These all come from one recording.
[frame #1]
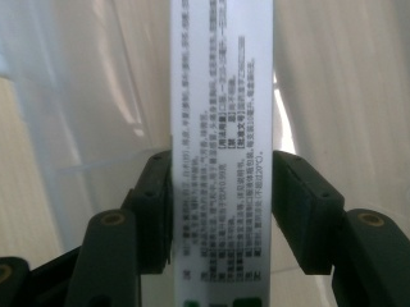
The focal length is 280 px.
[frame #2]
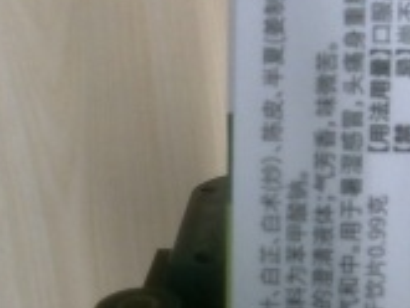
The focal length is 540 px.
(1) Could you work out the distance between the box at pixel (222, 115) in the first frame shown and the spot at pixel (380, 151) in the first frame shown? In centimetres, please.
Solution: 15.0 cm
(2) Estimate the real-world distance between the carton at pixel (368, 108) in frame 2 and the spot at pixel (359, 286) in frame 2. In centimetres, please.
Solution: 2.1 cm
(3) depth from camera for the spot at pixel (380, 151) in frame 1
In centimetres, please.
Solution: 17.3 cm
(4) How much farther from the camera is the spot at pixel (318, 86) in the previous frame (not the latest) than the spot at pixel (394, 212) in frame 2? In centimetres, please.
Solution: 10.9 cm
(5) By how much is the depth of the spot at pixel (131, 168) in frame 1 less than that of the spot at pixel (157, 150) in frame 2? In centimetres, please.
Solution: 9.1 cm
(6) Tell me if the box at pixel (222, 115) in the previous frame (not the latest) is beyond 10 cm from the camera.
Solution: No
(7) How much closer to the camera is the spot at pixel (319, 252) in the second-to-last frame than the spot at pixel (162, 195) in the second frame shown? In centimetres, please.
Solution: 19.1 cm
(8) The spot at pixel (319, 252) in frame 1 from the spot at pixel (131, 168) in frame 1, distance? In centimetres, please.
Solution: 12.8 cm
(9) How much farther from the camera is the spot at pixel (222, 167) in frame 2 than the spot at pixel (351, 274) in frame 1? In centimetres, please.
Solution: 20.2 cm
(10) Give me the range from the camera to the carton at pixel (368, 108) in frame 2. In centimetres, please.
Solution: 6.0 cm
